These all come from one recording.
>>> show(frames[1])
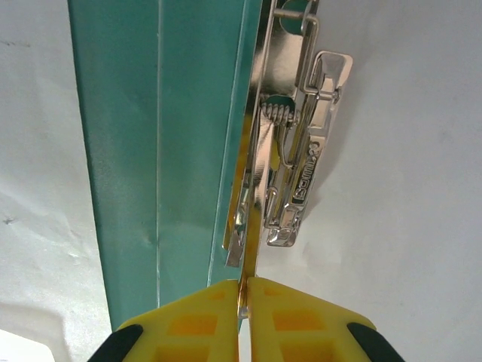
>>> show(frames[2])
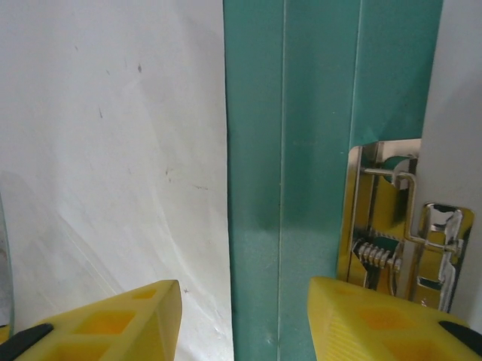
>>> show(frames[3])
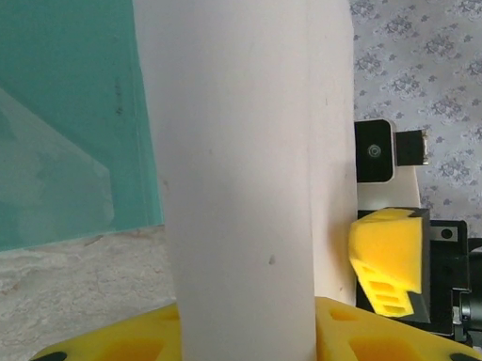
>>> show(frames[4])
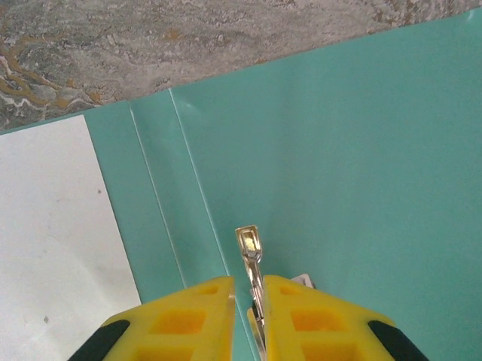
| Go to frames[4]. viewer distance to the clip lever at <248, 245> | 135mm. |
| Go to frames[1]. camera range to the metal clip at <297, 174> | 91mm. |
